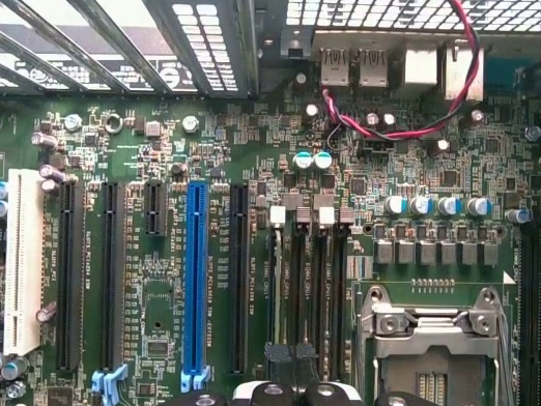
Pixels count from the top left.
Point (290,219) appears at a camera distance of 20.1 cm.
The motherboard at (252,258) appears at a camera distance of 20.4 cm.
In camera coordinates, point (249,44) has a depth of 13.7 cm.
